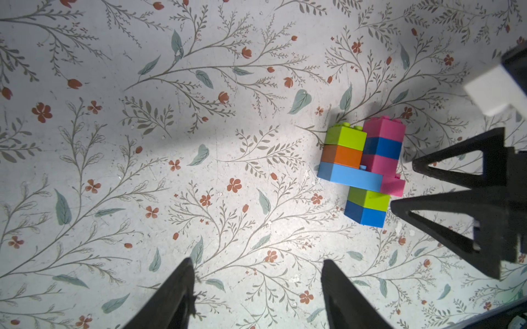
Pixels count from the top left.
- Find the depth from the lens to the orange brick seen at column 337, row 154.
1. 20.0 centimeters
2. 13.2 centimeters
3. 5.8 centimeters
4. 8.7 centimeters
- 1. 20.0 centimeters
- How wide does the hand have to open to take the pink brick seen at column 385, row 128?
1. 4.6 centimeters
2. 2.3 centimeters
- 2. 2.3 centimeters
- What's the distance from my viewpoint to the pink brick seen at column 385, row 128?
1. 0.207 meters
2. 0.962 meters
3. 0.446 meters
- 1. 0.207 meters
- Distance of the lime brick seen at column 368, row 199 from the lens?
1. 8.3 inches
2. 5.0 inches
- 1. 8.3 inches
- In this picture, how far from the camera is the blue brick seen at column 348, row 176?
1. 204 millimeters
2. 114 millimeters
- 1. 204 millimeters
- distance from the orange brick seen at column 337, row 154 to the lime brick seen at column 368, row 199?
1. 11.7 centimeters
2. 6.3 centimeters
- 2. 6.3 centimeters
